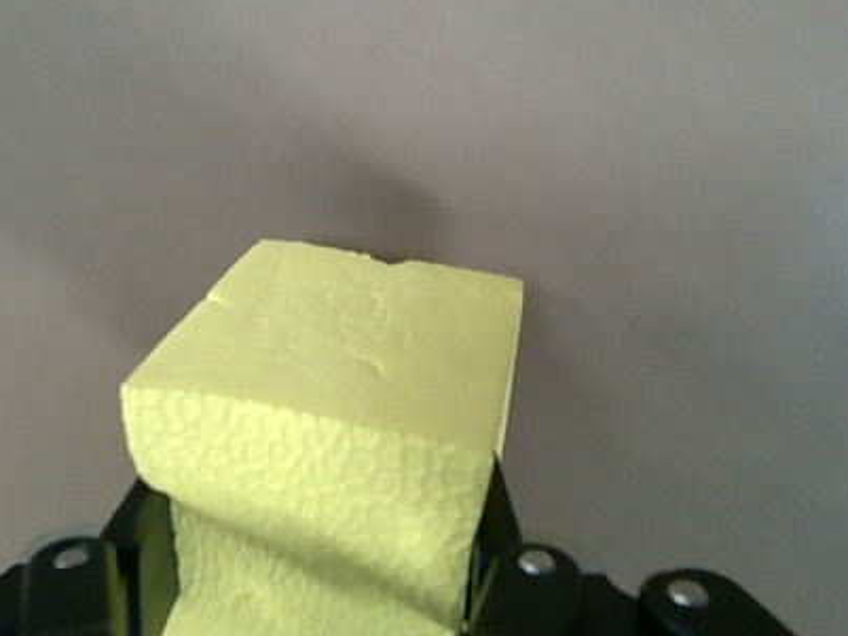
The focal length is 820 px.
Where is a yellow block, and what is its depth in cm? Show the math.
Position in the image: (316, 419)
Endpoints: (129, 445), (482, 500)
Size in the image = sqrt((482 - 129)^2 + (500 - 445)^2) = 357 px
True size: about 5.6 cm
Distance from the camera = focal length * true size / size in the image = 820 * 5.6 / 357 = 12.9 cm
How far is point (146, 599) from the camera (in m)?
0.126
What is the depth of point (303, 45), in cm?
20.5
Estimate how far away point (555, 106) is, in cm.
19.8
